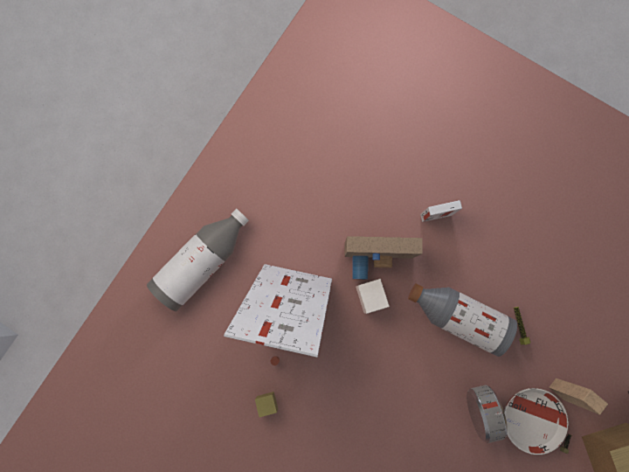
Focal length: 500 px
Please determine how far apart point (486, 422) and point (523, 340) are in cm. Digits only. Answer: 16.4
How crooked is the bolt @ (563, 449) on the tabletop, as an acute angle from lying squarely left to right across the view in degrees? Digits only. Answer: 67
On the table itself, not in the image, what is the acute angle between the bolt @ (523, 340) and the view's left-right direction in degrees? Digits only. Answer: 78
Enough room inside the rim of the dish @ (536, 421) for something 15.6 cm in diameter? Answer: no
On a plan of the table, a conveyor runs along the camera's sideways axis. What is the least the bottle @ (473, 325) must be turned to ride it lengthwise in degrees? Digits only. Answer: 27
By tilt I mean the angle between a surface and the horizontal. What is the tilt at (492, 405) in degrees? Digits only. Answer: 29
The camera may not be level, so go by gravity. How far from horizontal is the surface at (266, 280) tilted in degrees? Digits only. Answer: 65
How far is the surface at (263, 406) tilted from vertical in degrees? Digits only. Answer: 90
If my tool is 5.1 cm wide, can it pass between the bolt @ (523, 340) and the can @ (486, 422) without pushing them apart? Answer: yes
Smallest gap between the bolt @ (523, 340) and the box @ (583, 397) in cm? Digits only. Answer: 7.3
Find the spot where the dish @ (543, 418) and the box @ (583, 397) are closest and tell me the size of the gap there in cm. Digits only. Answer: 0.7
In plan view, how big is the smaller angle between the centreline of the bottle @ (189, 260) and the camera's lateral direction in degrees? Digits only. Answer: 47
